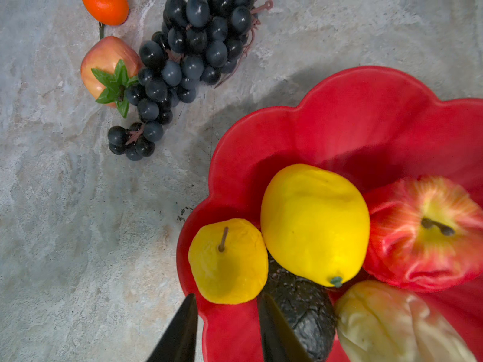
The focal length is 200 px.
To move the view from the yellow lemon over to the red apple, should the frame pan right or left?
=> right
With the camera turning rightward, would whatever is at the centre of the current view leave the shot earlier or later than the yellow lemon?
=> earlier
To set a cup at the far left of the pair in the image, next to which object should it go, the red apple or the yellow pear?
=> the yellow pear
If the yellow pear were moved halfway toward the dark avocado, would it then be right of the dark avocado in the camera's view?
=> no
